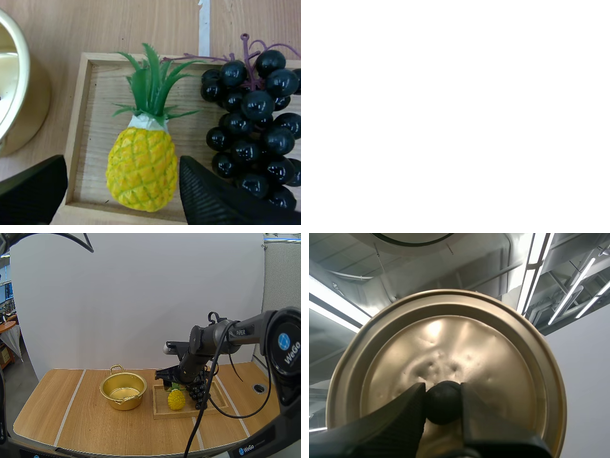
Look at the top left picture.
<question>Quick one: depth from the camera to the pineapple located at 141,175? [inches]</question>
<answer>5.6 in</answer>
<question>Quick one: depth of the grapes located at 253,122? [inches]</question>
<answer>6.0 in</answer>
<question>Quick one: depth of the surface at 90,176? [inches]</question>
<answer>7.9 in</answer>
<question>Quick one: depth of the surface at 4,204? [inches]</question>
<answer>2.6 in</answer>
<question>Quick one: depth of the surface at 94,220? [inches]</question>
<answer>7.9 in</answer>
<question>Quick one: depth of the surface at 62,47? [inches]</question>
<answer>9.6 in</answer>
